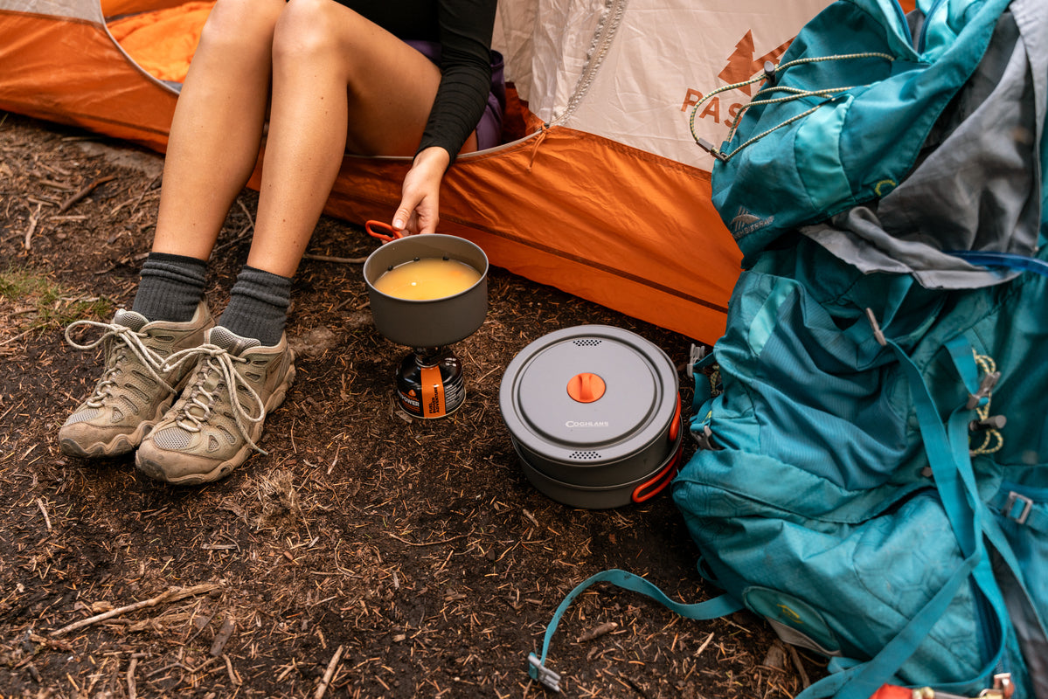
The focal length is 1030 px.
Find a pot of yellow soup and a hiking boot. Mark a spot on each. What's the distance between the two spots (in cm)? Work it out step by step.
Pot of yellow soup: at (426, 287), depth ≈ 120.9 cm
Hiking boot: at (217, 408), depth ≈ 121.7 cm
Gap in the image plane ≈ 28.5 cm
Depth gap = 121.7 − 120.9 = 0.8 cm
Total distance = √(gap in the image plane² + depth gap²) = √(28.5² + 0.8²) = 28.5 cm
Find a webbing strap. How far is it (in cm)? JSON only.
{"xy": [634, 587], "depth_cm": 112.3}
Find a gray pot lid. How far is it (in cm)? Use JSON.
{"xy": [589, 394], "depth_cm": 116.1}
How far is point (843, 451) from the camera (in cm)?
104.1
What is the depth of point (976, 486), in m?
1.022
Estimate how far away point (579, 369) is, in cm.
119.7
